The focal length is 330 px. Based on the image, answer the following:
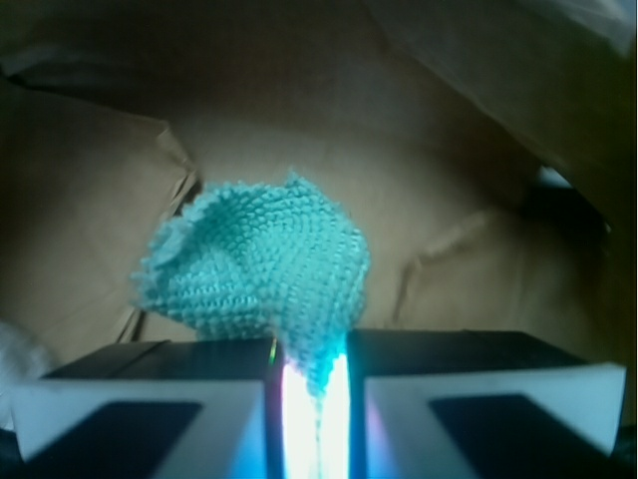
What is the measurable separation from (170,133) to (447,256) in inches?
5.05

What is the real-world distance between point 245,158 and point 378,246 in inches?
2.66

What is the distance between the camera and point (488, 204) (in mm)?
139

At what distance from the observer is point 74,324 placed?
0.126 metres

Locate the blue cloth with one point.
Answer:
[265,275]

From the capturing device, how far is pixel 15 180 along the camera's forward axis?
130 mm

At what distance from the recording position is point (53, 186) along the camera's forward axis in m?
0.131

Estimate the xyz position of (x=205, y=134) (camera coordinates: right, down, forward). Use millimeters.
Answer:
(-41, -47, 139)

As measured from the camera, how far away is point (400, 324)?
5.33 inches

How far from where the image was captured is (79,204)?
0.131 metres

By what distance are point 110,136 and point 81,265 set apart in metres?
0.056

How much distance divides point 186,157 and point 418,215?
0.331 ft

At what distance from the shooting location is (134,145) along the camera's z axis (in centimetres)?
13.6

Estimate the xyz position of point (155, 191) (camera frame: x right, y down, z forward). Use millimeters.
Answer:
(-61, -22, 134)

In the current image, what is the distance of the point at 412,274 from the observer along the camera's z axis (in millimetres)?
137
